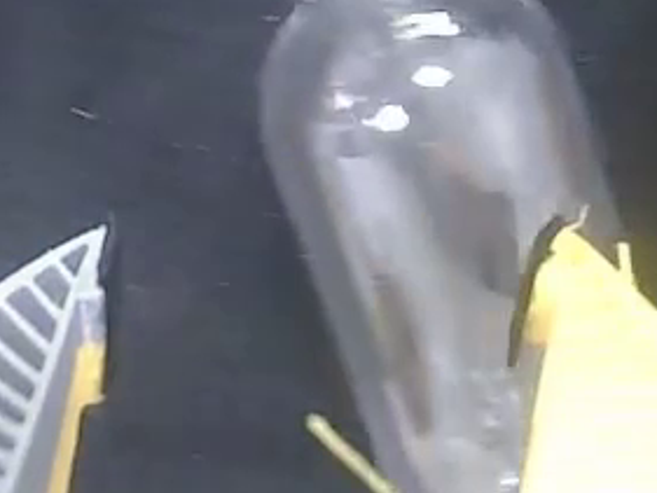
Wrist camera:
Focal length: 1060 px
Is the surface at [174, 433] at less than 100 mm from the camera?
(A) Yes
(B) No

B

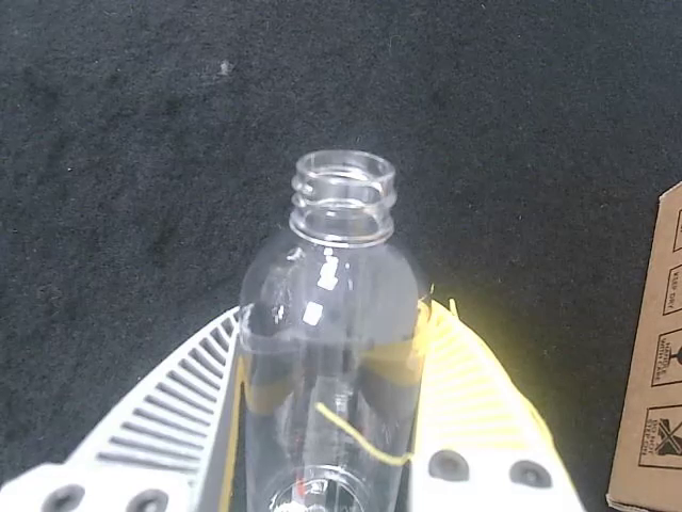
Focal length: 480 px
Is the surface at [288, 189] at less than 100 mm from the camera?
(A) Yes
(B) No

B

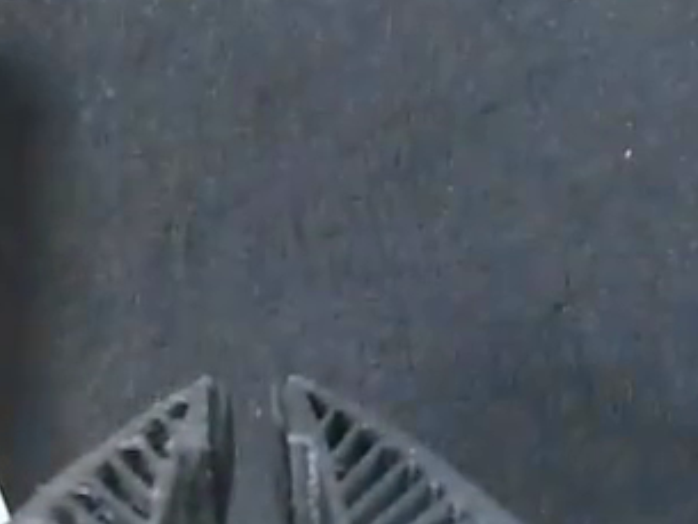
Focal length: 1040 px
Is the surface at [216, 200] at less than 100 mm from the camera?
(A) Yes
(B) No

B

